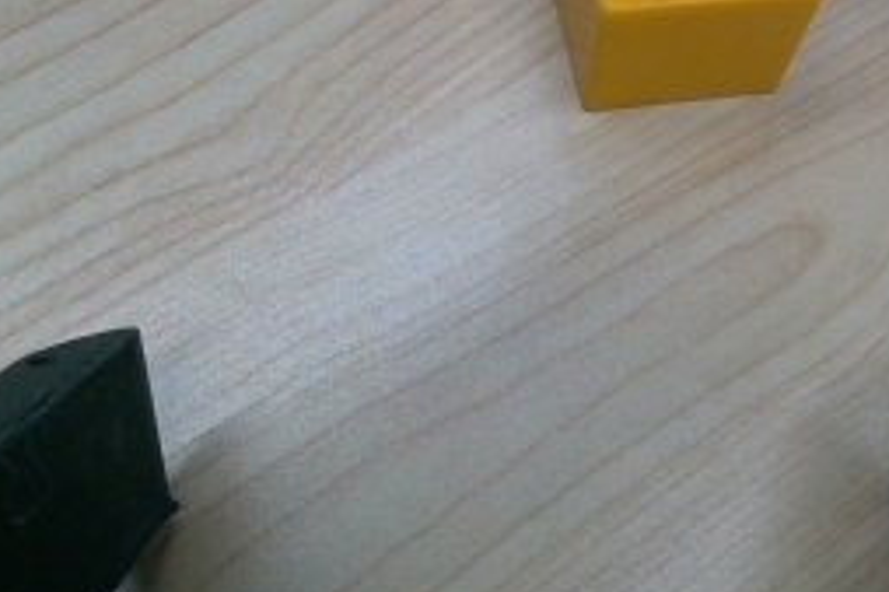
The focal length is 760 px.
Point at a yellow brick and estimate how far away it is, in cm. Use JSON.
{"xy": [680, 33], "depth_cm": 10.5}
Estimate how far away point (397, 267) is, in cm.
10.7
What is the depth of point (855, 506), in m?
0.096
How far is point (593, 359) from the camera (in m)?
0.102
